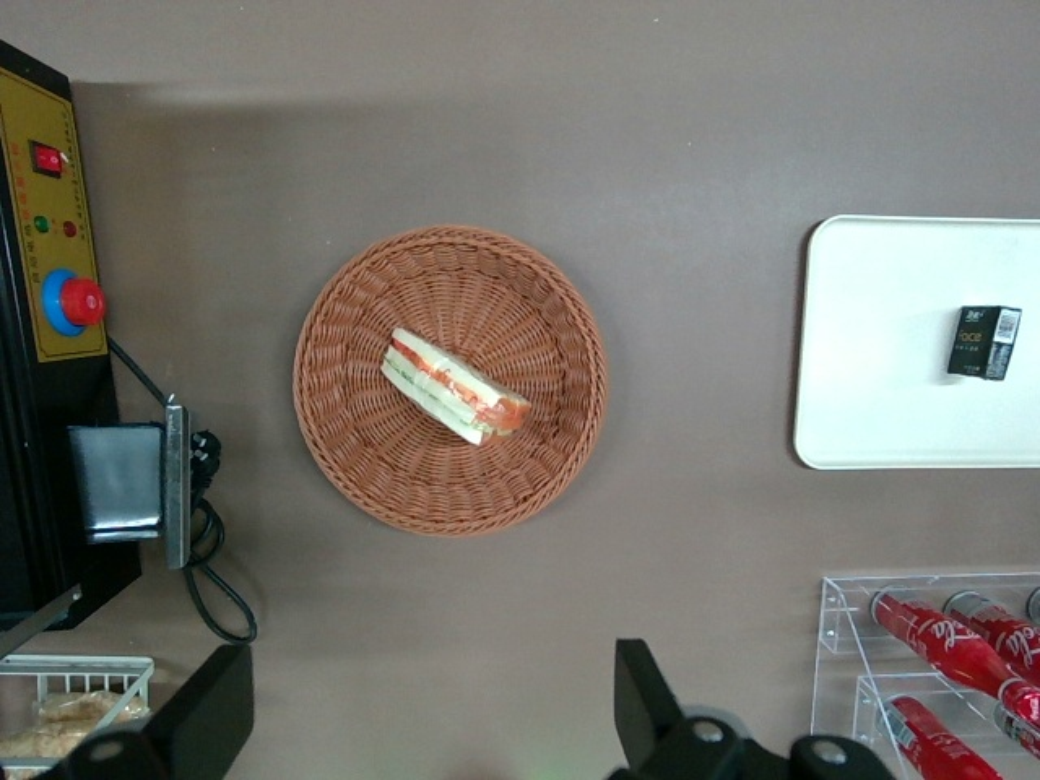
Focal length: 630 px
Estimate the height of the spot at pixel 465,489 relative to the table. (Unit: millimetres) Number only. 23
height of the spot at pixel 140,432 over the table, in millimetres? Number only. 64
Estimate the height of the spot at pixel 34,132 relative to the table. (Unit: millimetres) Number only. 73
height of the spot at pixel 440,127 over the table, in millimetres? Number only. 0
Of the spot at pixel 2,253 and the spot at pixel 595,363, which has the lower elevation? spot at pixel 595,363
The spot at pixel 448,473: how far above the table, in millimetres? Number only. 16
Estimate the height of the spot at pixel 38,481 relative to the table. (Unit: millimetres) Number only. 133
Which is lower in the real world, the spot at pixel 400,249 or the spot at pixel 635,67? spot at pixel 635,67
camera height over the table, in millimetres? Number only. 644
